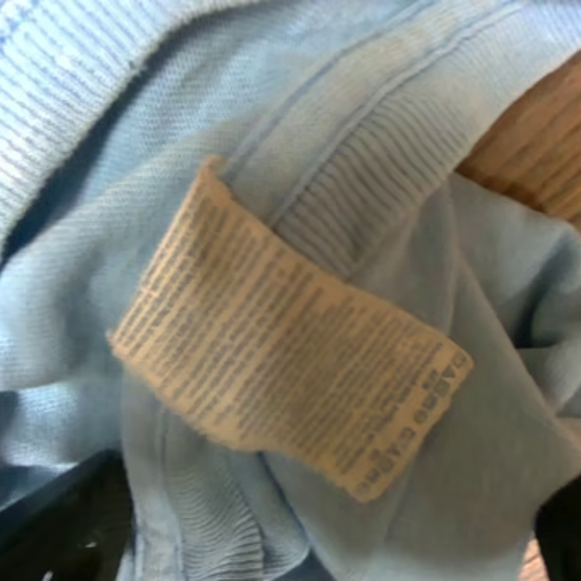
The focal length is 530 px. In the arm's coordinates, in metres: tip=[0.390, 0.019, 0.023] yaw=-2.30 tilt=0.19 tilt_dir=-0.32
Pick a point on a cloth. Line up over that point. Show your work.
Cloth: at (344, 96)
Going straight down, the gripper lands at: (330, 480)
Error right in the image: about 0.001 m
Error up in the image: about 0.067 m
Image right, in the arm's axes = (cos(yaw), sin(yaw)) = (cos(-2.30), sin(-2.30)) = (-0.666, -0.746)
Image up, in the arm's axes = (-sin(yaw), cos(yaw)) = (0.746, -0.666)
Move = error right * image right + error up * image up = 0.001 * (-0.666, -0.746) + 0.067 * (0.746, -0.666) = (0.049, -0.045) m
New position = tip + move = (0.390, 0.019) + (0.049, -0.045) = (0.439, -0.026) m
Length of the move = sqrt(0.049^2 + (-0.045)^2) = 0.067 m
Lined up before moving (within 0.02 m)? 0.067 >= 0.02, so no
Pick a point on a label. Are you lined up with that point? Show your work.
Label: at (355, 373)
Going straight down, the gripper lands at: (330, 480)
Error right in the image: about 0.004 m
Error up in the image: about 0.022 m
Image right, in the arm's axes = (cos(yaw), sin(yaw)) = (cos(-2.30), sin(-2.30)) = (-0.666, -0.746)
Image up, in the arm's axes = (-sin(yaw), cos(yaw)) = (0.746, -0.666)
Move = error right * image right + error up * image up = 0.004 * (-0.666, -0.746) + 0.022 * (0.746, -0.666) = (0.014, -0.018) m
New position = tip + move = (0.390, 0.019) + (0.014, -0.018) = (0.404, 0.001) m
Length of the move = sqrt(0.014^2 + (-0.018)^2) = 0.023 m
Lined up (within 0.02 m)? 0.023 >= 0.02, so no
